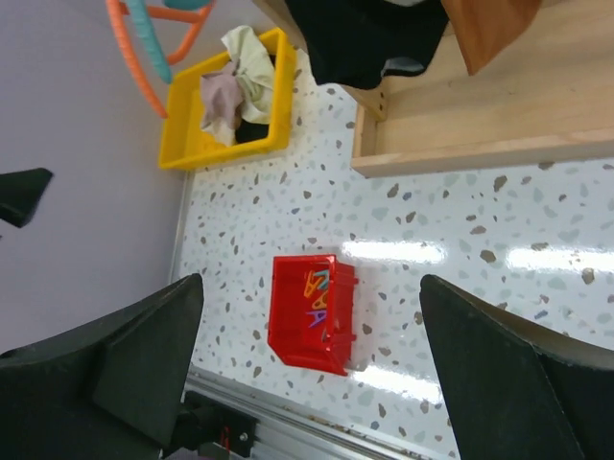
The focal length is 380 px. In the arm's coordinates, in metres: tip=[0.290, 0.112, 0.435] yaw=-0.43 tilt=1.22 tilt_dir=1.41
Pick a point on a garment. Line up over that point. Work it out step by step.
Garment: at (352, 35)
Going straight down, the gripper lands at: (505, 317)
Offset right in the picture ≈ -0.058 m
Offset up in the picture ≈ 0.257 m
Picture right, in the arm's axes = (cos(yaw), sin(yaw)) = (cos(-0.43), sin(-0.43)) = (0.909, -0.417)
Picture up, in the arm's axes = (-sin(yaw), cos(yaw)) = (0.417, 0.909)
Move = offset right * picture right + offset up * picture up = -0.058 * (0.909, -0.417) + 0.257 * (0.417, 0.909) = (0.054, 0.258) m
Target = tip + move = (0.290, 0.112) + (0.054, 0.258) = (0.344, 0.370) m
Distance to move = sqrt(0.054^2 + 0.258^2) = 0.264 m
Already lined up (within 0.02 m)? 0.264 >= 0.02, so no
